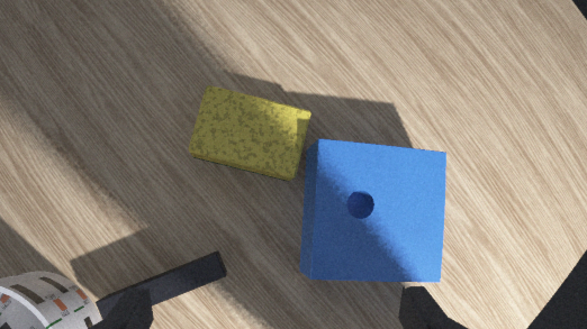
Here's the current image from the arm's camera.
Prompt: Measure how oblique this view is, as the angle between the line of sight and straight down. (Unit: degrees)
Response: 11

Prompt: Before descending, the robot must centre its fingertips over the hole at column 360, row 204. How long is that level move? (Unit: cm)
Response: 9.4

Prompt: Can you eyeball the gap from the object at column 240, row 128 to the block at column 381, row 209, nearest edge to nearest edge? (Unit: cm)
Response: 0.8

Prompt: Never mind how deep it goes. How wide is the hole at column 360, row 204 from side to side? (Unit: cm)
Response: 2.3

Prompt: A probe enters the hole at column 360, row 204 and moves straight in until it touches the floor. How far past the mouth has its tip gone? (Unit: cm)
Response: 2.1

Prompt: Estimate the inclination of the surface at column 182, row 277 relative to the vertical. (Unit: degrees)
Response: 90

